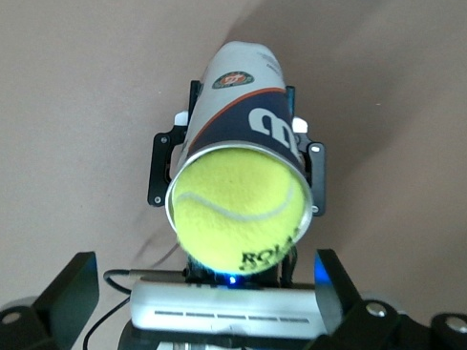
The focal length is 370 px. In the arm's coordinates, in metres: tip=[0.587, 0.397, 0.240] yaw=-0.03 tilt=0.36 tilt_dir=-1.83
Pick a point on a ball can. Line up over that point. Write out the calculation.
Ball can: at (244, 113)
Going straight down, the gripper lands at: (209, 243)
Offset right in the picture ≈ 0.014 m
Offset up in the picture ≈ 0.041 m
Picture right, in the arm's axes = (cos(yaw), sin(yaw)) = (cos(-0.03), sin(-0.03)) = (1.000, -0.030)
Picture up, in the arm's axes = (-sin(yaw), cos(yaw)) = (0.030, 1.000)
Move = offset right × picture right + offset up × picture up = 0.014 × (1.000, -0.030) + 0.041 × (0.030, 1.000) = (0.015, 0.041) m
New position = tip + move = (0.587, 0.397) + (0.015, 0.041) = (0.602, 0.438) m
Distance to move = √(0.015² + 0.041²) = 0.044 m
Lined up before the move (within 0.02 m)? 0.044 ≥ 0.02, so no
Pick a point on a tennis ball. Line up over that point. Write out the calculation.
Tennis ball: at (239, 221)
Going straight down, the gripper lands at: (209, 243)
Offset right in the picture ≈ 0.014 m
Offset up in the picture ≈ 0.010 m
Picture right, in the arm's axes = (cos(yaw), sin(yaw)) = (cos(-0.03), sin(-0.03)) = (1.000, -0.030)
Picture up, in the arm's axes = (-sin(yaw), cos(yaw)) = (0.030, 1.000)
Move = offset right × picture right + offset up × picture up = 0.014 × (1.000, -0.030) + 0.010 × (0.030, 1.000) = (0.014, 0.010) m
New position = tip + move = (0.587, 0.397) + (0.014, 0.010) = (0.601, 0.407) m
Distance to move = √(0.014² + 0.010²) = 0.017 m
Lined up before the move (within 0.02 m)? 0.017 < 0.02, so yes
